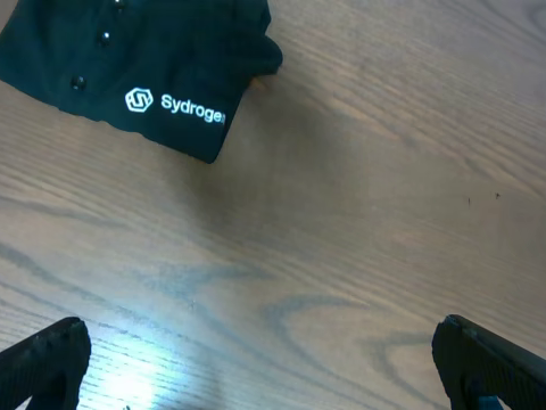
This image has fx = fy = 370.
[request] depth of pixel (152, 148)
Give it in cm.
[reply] Roughly 35.2 centimetres
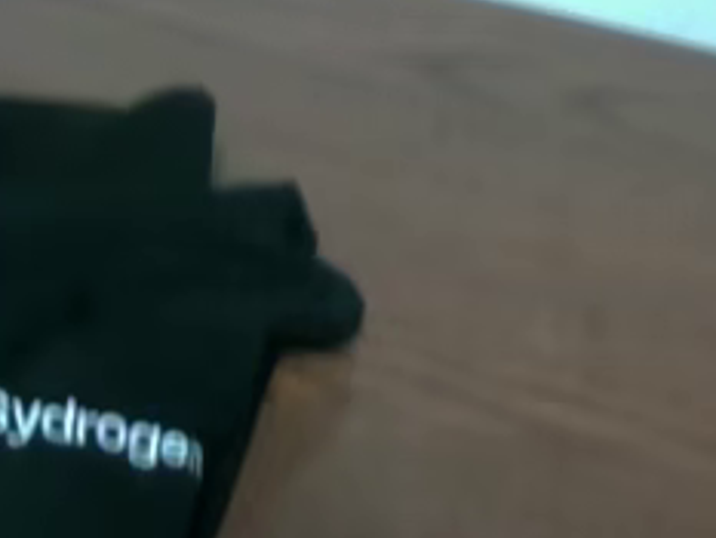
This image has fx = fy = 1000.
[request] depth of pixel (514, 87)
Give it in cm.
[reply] Roughly 53.4 centimetres
